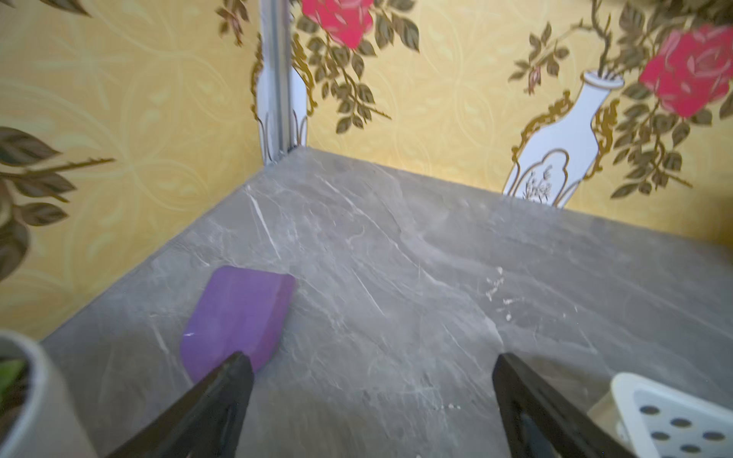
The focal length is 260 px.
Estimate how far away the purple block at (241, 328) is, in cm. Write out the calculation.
Physical span ≈ 7.3 cm
Endpoints: (192, 314), (280, 340)
Span in pixels = √((280 − 192)² + (340 − 314)²) = 92 px
Depth = focal length × physical span ÷ span in pixels = 260 × 7.3 ÷ 92 = 20.6 cm
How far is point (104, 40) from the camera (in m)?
0.23
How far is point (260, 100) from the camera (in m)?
0.47
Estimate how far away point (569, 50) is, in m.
0.40
